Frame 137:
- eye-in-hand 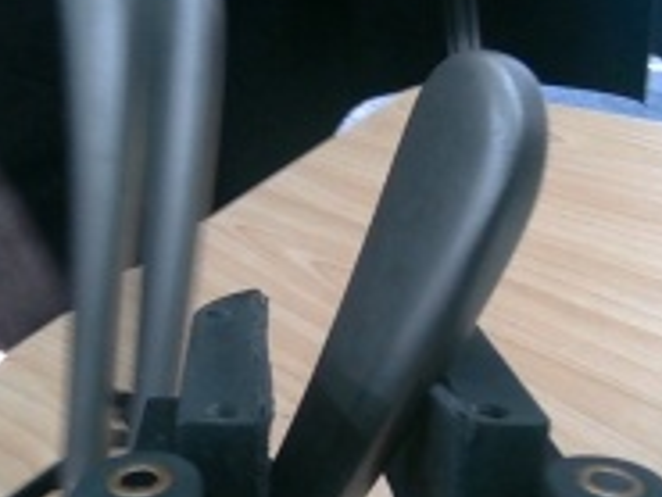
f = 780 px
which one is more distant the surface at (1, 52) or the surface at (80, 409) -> The surface at (1, 52) lies farther out.
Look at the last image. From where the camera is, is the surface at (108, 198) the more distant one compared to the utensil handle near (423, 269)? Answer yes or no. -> yes
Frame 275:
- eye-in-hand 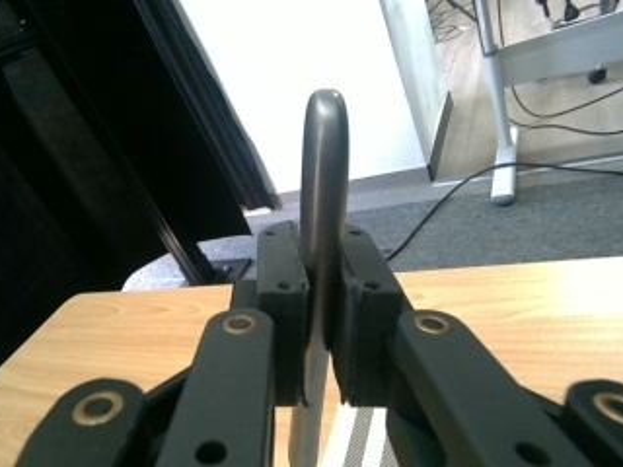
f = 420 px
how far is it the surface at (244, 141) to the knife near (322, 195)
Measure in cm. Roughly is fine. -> It comes to 190cm.
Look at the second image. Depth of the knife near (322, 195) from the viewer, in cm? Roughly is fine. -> Close to 8cm.
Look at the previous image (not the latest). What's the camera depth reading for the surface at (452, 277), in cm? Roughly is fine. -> Maybe 8cm.
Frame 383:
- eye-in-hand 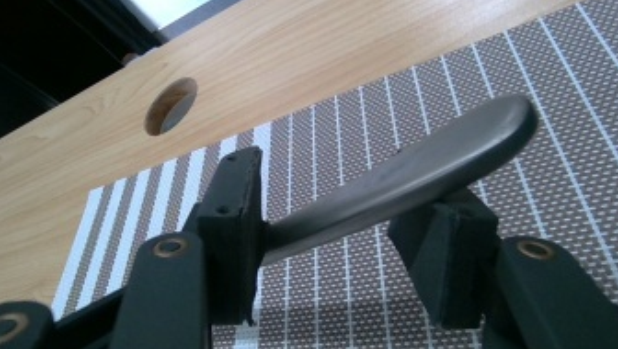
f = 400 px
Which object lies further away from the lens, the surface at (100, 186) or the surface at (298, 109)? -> My answer is the surface at (100, 186).
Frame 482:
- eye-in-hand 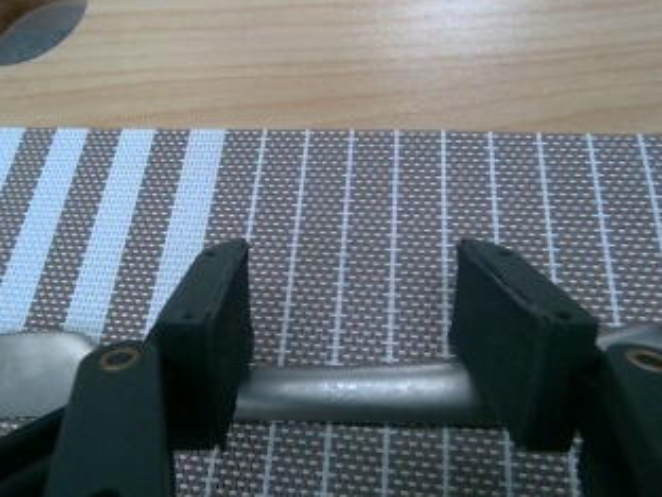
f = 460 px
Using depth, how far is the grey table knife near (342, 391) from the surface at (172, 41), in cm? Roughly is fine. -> It's about 13cm.
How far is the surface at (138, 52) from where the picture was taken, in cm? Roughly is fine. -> Depth: 15cm.
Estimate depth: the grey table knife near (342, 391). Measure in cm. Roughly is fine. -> I'd estimate 10cm.
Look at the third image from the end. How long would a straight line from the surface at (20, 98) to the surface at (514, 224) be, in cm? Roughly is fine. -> Approximately 157cm.
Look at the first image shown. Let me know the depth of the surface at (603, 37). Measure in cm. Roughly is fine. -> 139cm.
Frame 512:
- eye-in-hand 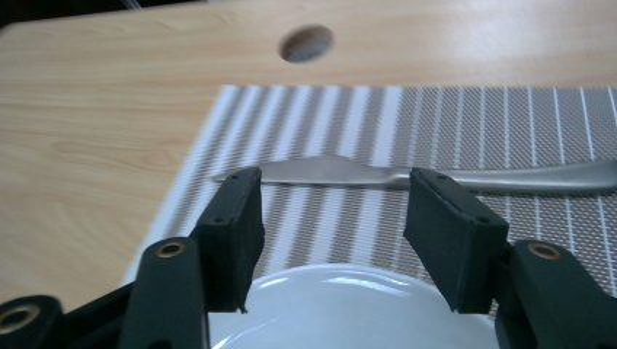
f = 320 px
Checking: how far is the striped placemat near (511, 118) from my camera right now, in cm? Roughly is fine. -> Roughly 19cm.
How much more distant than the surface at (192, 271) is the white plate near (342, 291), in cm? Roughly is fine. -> It's 9cm farther away.
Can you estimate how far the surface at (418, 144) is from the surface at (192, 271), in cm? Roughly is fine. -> Estimated: 17cm.
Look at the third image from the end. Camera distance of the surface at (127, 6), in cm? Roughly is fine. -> 173cm.
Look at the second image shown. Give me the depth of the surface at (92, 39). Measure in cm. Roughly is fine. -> Around 122cm.
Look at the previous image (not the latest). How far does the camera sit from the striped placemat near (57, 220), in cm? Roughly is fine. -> It's about 13cm away.
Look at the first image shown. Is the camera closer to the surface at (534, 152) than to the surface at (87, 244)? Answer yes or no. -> yes
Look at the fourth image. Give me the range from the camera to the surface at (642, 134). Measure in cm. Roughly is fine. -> I'd say 12cm.
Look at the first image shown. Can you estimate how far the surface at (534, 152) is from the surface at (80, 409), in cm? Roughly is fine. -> ~10cm
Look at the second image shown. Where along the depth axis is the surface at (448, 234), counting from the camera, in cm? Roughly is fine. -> The depth is 141cm.
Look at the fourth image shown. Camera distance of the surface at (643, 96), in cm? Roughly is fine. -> Roughly 13cm.
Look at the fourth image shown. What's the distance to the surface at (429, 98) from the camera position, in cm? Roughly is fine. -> Estimated at 14cm.
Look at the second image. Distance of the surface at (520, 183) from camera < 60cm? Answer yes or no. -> no
